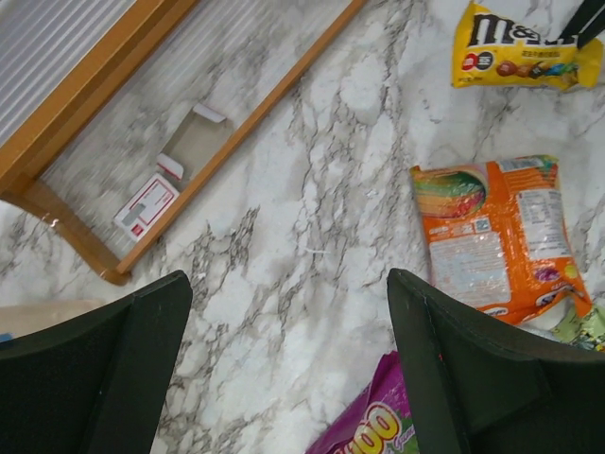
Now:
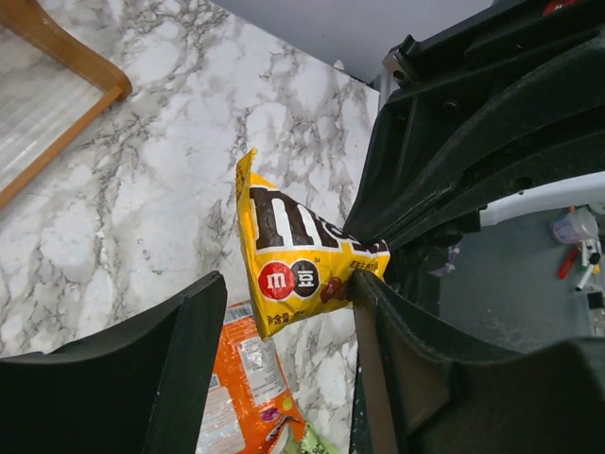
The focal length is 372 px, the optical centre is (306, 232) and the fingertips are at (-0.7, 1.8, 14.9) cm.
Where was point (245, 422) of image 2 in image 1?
[514, 274]
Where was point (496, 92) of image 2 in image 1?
out of view
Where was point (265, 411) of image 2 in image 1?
[540, 270]
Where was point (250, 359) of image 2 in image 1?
[529, 211]
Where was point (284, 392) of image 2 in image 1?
[567, 258]
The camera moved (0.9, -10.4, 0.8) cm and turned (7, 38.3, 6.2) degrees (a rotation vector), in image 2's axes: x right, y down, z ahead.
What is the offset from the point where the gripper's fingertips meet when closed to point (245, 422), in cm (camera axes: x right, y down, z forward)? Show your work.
Same point in image 1: (514, 274)
Lens distortion: small
Corrected for the turn = (514, 274) rotated by (-7, -38.3, -6.2) degrees = (253, 307)
Parallax in y = 307 - 422 = -115 px
Pixels from centre = 307 - 232 = 75 px
Depth = (focal length * move down - pixels from centre * move ahead) / parallax = (372 * (-10.4) - 75 * 0.8) / (-115) = (-3868.8 - 60) / (-115) = -3928.8 / (-115) = 34.2 cm
Right of the camera ~ -5.6 cm
Down from the camera ~ 17.7 cm
From the fingertips = (right, down, depth) - fingertips = (-5.6, 17.7, 34.2) - (-0.7, 1.8, 14.9) = (-4.9, 15.9, 19.3) cm
Between the fingers? no
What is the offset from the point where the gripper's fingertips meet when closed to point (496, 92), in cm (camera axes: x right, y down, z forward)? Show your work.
Same point in image 1: out of view, so can't triangulate
Depth ~ 14.2 cm
Right of the camera ~ 7.4 cm
Down from the camera ~ -5.4 cm
From the fingertips = (right, down, depth) - fingertips = (7.4, -5.4, 14.2) - (-0.7, 1.8, 14.9) = (8.1, -7.2, -0.7) cm
Between the fingers? no
